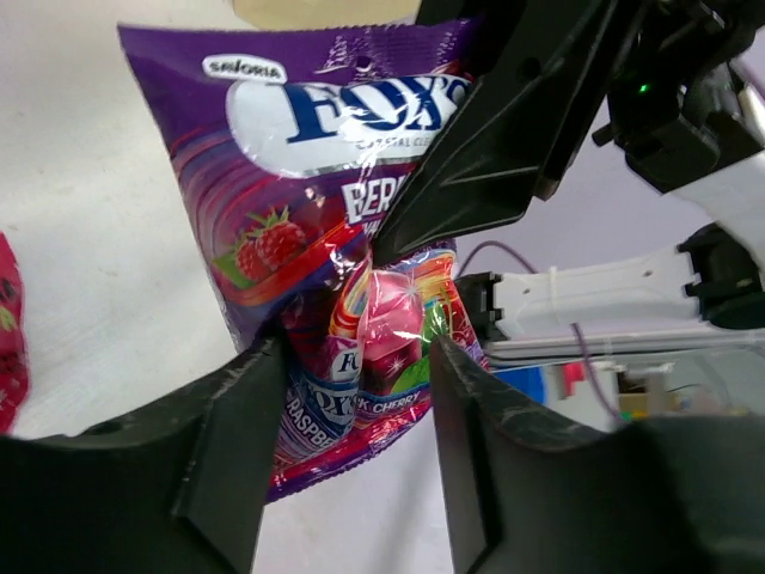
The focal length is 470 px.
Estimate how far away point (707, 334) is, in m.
0.660
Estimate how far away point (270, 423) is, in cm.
12.6
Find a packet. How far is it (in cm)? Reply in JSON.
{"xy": [295, 132], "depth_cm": 12.8}
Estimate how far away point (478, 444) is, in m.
0.078
